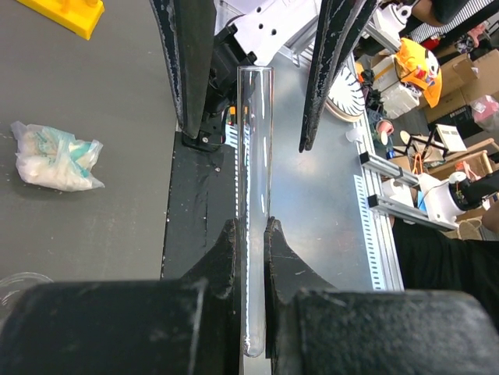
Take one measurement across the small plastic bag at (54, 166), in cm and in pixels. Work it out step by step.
Real span ≈ 6.7 cm
Edge pixels: (50, 187), (62, 131)
Span in the image = √((62 − 50)² + (187 − 131)²) = 57 px
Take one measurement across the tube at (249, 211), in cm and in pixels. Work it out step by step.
Real span ≈ 1.5 cm
Edge pixels: (237, 211), (268, 211)
Span in the image = 268 − 237 = 31 px
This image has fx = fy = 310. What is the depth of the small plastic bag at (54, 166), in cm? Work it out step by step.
Distance from the camera = focal length × real span / span in the image = 310 × 6.7 / 57 = 36.4 cm
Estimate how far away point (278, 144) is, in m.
0.64
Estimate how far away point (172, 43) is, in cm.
10.7
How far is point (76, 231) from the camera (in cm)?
36.1
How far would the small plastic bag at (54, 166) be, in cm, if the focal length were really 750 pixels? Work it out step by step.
Distance from the camera = focal length × real span / span in the image = 750 × 6.7 / 57 = 88.2 cm
